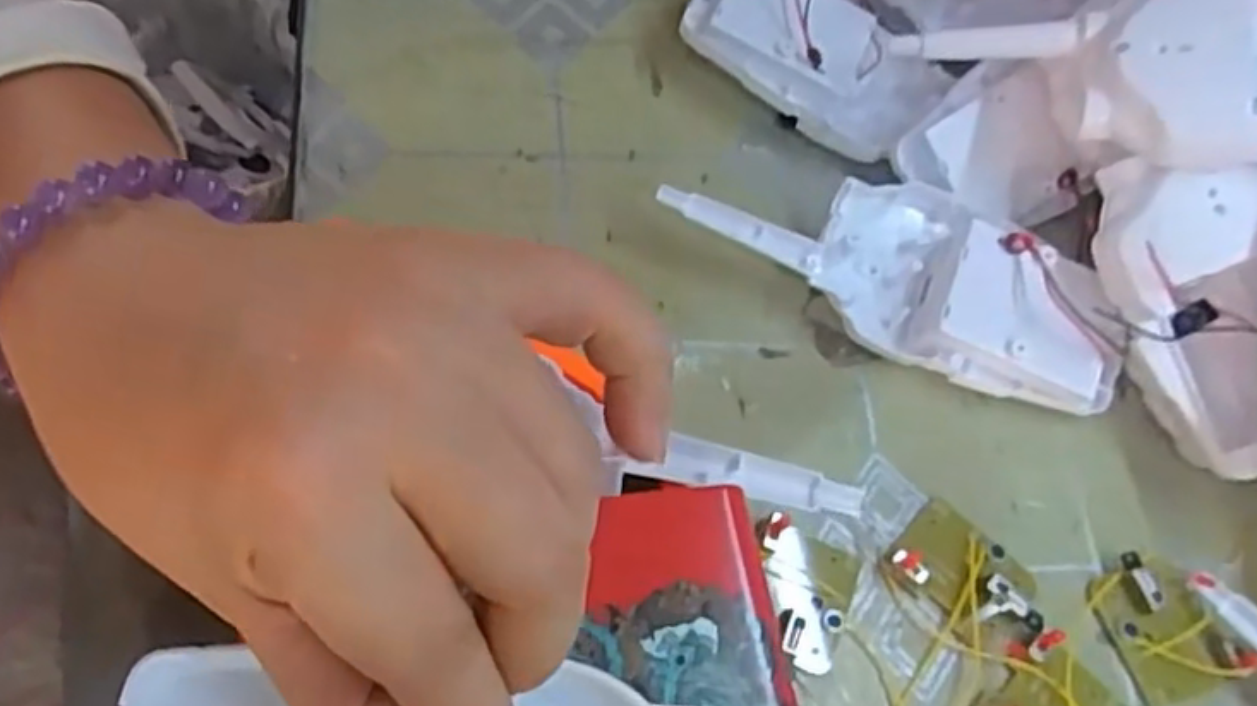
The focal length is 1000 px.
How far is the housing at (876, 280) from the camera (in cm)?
35.7
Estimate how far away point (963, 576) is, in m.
0.318
